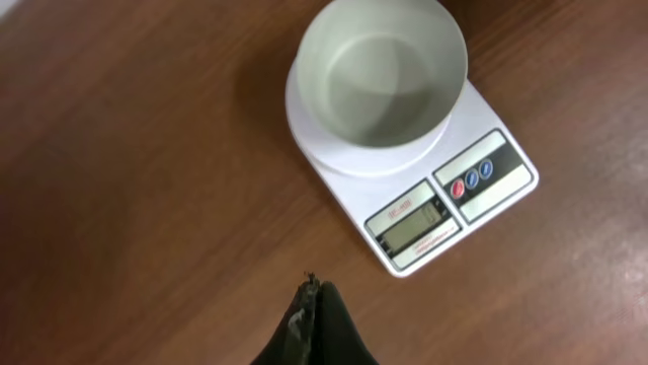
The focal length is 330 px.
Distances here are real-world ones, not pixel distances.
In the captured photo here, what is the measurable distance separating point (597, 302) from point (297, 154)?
0.297 metres

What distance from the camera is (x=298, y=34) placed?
13.16 inches

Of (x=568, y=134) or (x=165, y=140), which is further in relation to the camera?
(x=165, y=140)

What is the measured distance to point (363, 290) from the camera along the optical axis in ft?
1.019

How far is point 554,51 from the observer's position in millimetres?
294

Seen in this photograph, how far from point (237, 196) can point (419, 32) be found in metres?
0.224

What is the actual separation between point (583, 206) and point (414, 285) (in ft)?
0.533

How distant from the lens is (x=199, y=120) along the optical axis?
347 millimetres

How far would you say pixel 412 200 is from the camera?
0.942 ft

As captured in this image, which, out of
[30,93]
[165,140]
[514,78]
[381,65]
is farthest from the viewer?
[30,93]

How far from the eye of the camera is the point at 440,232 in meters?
0.287

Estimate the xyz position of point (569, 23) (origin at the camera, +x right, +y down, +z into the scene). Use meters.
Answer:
(0.222, -0.144, 0.294)

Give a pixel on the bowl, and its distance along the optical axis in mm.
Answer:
[380, 70], 276 mm

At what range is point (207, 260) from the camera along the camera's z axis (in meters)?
0.337

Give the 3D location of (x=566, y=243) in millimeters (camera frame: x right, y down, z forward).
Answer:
(212, 53, 285)

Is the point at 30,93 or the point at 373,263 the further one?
the point at 30,93

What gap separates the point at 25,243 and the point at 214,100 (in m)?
0.277

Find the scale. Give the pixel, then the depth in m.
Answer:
(444, 193), 0.285 m

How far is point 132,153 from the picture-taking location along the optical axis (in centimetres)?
35.8
